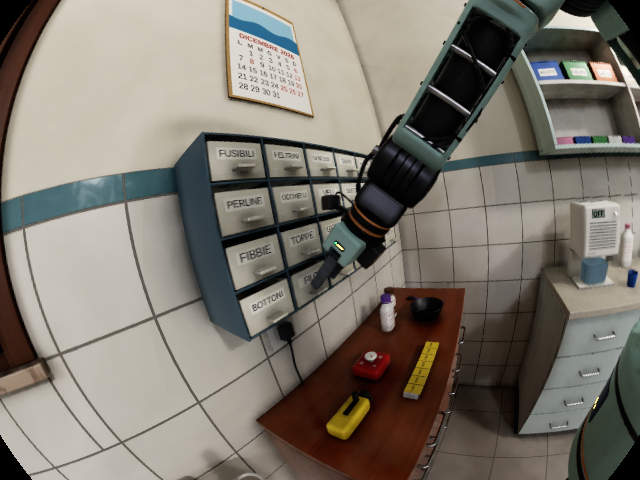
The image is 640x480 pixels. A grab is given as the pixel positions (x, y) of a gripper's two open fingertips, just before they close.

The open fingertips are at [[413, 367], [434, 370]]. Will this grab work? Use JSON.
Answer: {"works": true}

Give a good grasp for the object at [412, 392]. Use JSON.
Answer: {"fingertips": [[408, 371], [437, 372]]}

